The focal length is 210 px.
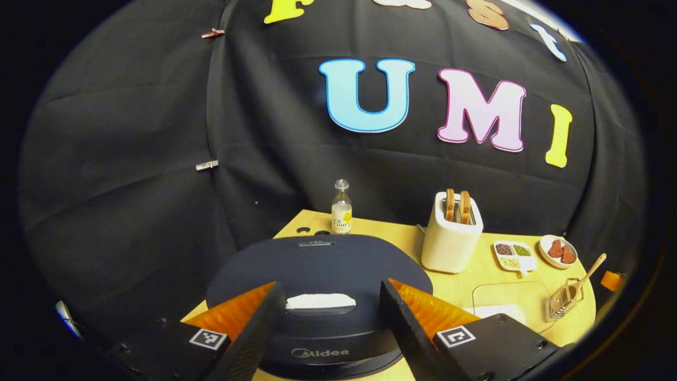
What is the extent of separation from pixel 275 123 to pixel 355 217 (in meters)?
0.502

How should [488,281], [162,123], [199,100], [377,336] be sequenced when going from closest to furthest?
1. [377,336]
2. [488,281]
3. [162,123]
4. [199,100]

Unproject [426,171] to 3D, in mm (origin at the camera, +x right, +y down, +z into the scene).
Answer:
(301, -74, 673)

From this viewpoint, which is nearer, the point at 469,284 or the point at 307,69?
the point at 469,284

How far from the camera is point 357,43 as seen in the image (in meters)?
0.577

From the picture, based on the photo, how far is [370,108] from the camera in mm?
655

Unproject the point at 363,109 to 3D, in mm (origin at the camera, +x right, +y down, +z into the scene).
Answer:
(85, -313, 663)

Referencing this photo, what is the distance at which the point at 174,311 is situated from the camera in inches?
20.97

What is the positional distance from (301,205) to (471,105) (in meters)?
0.780

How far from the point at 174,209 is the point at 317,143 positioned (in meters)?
0.620

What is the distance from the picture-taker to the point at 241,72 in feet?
2.238

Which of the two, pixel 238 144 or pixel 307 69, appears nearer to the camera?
pixel 307 69

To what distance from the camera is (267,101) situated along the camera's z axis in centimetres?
71.1

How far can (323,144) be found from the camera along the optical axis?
0.744 m

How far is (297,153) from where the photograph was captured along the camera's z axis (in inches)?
30.42

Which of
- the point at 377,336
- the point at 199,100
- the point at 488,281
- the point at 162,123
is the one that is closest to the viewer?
the point at 377,336

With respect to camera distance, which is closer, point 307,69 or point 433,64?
point 433,64

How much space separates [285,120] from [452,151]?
1.987ft

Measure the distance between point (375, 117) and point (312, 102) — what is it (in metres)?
0.238

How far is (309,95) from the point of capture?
27.44 inches

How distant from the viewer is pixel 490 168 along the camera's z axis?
0.597 metres

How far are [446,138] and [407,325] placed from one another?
2.246 feet

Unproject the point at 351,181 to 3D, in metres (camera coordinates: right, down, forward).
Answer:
(0.047, -0.037, 0.760)
